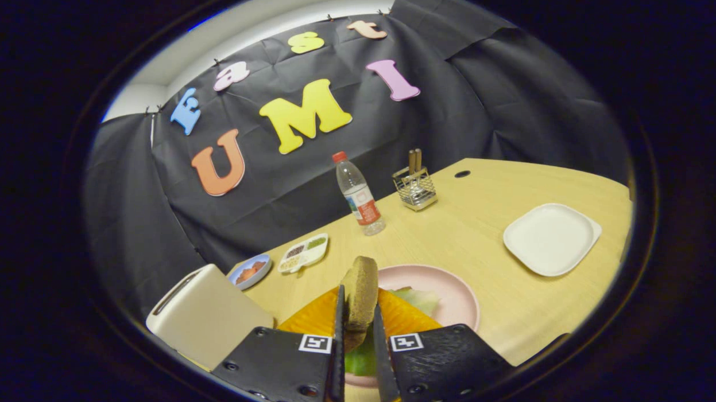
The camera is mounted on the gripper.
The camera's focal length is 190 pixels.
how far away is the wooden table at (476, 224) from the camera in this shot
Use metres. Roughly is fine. 0.28 metres.
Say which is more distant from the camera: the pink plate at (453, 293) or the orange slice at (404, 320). The pink plate.
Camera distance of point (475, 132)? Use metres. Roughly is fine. 0.79 metres.
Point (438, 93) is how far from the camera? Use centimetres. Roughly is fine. 74 centimetres.
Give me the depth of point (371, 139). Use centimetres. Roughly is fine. 78 centimetres.
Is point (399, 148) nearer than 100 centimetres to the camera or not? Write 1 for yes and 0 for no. 1
